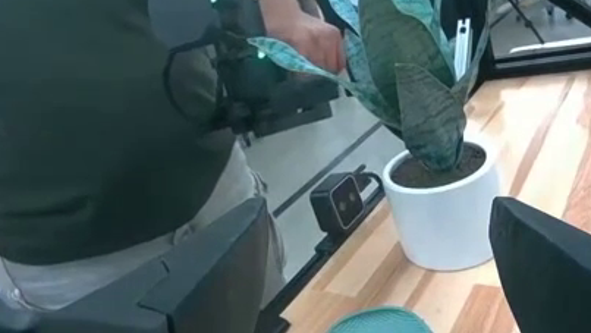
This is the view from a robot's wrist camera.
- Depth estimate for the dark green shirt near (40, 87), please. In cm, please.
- 42.9 cm.
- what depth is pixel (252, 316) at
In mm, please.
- 94 mm.
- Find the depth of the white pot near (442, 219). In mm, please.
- 357 mm.
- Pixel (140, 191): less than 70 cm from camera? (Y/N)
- Y.
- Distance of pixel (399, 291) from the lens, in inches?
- 14.9 in.
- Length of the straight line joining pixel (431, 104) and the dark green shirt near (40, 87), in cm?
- 33.5 cm.
